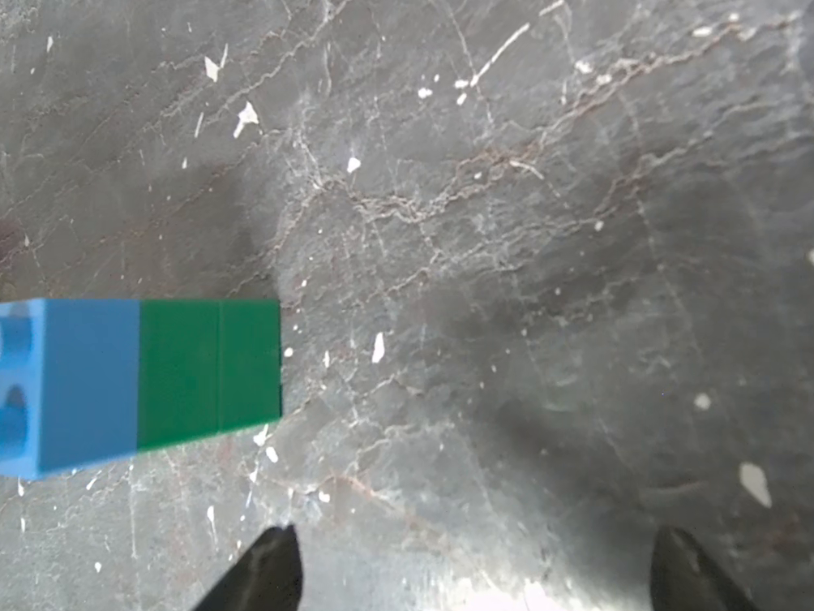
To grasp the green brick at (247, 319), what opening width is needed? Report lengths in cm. Probably around 1.5 centimeters.
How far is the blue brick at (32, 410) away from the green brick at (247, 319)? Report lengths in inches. Best guess: 1.9 inches.
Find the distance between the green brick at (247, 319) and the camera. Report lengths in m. Estimated at 0.148 meters.
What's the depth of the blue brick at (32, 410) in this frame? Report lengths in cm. 10.9 centimeters.
